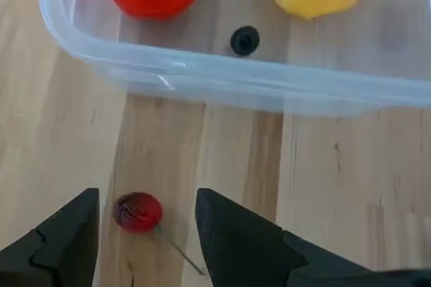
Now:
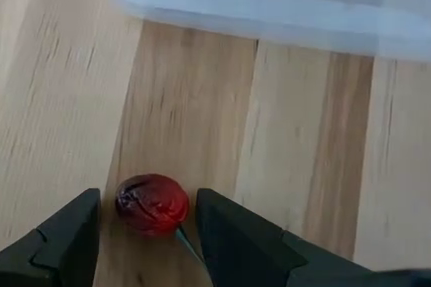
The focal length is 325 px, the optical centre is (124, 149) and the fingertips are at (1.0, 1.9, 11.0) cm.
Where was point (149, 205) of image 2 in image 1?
[135, 211]
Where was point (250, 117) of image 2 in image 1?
[202, 151]
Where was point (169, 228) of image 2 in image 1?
[150, 226]
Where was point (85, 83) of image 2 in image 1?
[89, 133]
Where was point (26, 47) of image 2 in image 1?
[49, 110]
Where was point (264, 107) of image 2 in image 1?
[211, 145]
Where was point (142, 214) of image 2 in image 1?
[130, 218]
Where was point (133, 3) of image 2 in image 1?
[121, 79]
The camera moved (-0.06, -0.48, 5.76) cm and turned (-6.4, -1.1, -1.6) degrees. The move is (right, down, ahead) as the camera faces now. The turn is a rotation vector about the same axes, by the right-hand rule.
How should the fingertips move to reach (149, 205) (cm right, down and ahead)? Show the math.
In image 1: (135, 211)
Lens distortion: small
Corrected for the turn = (135, 211) rotated by (6.4, 1.1, 1.6) degrees = (140, 174)
Parallax in y = 174 - 205 = -31 px
Pixels from centre = 174 - 149 = 25 px
Depth = (focal length · move down - pixels from centre · move ahead) / parallax = (325 · (-0.48) - 25 · 5.76) / (-31) = (-156 - 144) / (-31) = -300 / (-31) = 9.7 cm
Right of the camera = (x - centre x) · depth / focal length = (149 - 124) · 9.7 / 325 = 0.7 cm
Down from the camera = (y - centre y) · depth / focal length = (205 - 149) · 9.7 / 325 = 1.7 cm
Offset = (right, down, depth) - fingertips = (0.7, 1.7, 9.7) - (1.0, 1.9, 11.0) = (-0.3, -0.2, -1.3) cm
Between the fingers? yes
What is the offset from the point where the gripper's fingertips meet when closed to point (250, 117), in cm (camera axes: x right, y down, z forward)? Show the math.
In image 1: (202, 151)
Lens distortion: small
Corrected for the turn = (202, 151) rotated by (6.4, 1.1, 1.6) degrees = (209, 117)
Parallax in x = 209 - 250 = -41 px
Pixels from centre = 209 - 124 = 85 px
Depth = (focal length · move right - pixels from centre · move ahead) / parallax = (325 · (-0.06) - 85 · 5.76) / (-41) = (-19.5 - 489.6) / (-41) = -509.1 / (-41) = 12.4 cm
Right of the camera = (x - centre x) · depth / focal length = (250 - 124) · 12.4 / 325 = 4.8 cm
Down from the camera = (y - centre y) · depth / focal length = (117 - 149) · 12.4 / 325 = -1.2 cm
Offset = (right, down, depth) - fingertips = (4.8, -1.2, 12.4) - (1.0, 1.9, 11.0) = (3.8, -3.1, 1.4) cm
Between the fingers? no
